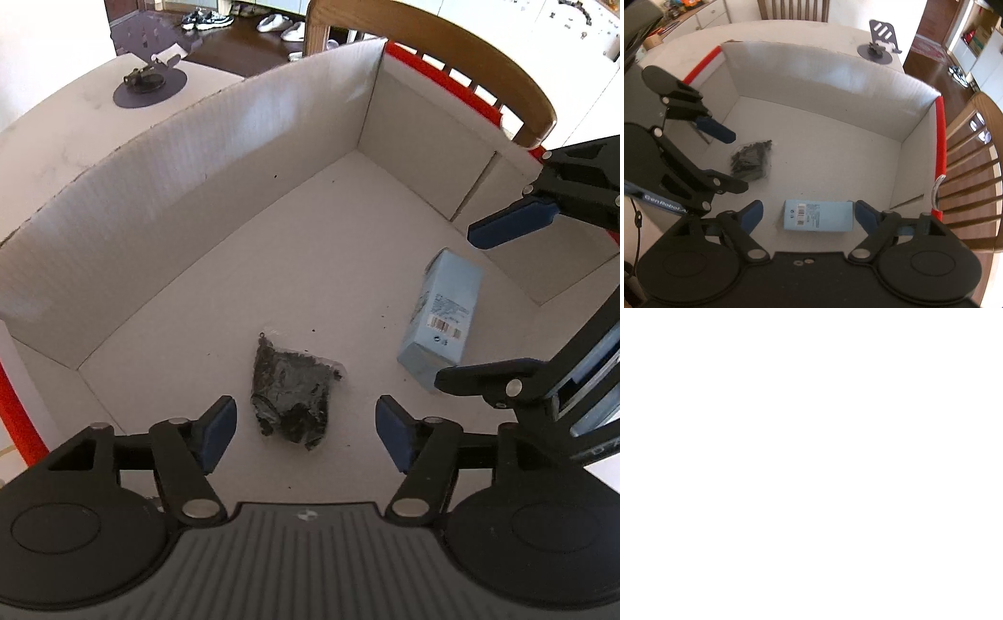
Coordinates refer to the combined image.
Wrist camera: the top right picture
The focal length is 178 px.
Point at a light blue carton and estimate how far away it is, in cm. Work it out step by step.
Position in the image: (818, 215)
Edges: (818, 231), (819, 201)
Size in pixels = sqrt((819 - 818)^2 + (231 - 201)^2) = 30 px
Actual size: about 3.1 cm
Depth = focal length * actual size / size in pixels = 178 * 3.1 / 30 = 18.4 cm
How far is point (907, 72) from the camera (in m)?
1.40
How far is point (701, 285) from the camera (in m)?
0.04
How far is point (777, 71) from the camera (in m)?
0.20
